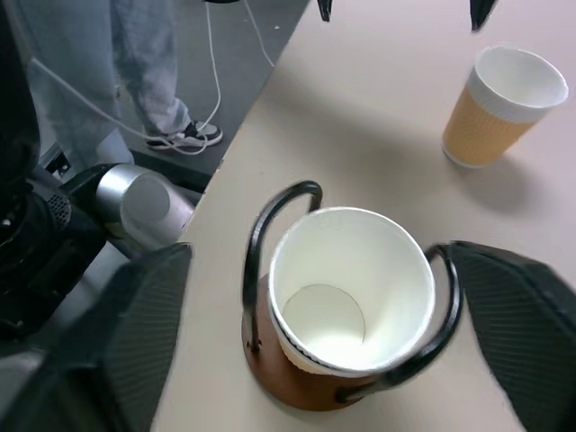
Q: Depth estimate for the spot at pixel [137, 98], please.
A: The camera is 1028 millimetres from the spot at pixel [137, 98].
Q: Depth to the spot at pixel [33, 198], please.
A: That's 324 millimetres.
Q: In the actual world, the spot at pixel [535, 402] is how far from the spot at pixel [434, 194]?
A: Approximately 270 millimetres.
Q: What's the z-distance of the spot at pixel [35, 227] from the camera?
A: Roughly 323 millimetres.
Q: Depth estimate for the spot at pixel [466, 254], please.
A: Somewhere near 94 millimetres.
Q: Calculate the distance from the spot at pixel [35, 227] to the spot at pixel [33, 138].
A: approx 100 millimetres
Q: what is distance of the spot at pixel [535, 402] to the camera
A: That's 67 millimetres.
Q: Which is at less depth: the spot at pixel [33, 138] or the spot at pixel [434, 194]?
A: The spot at pixel [33, 138].
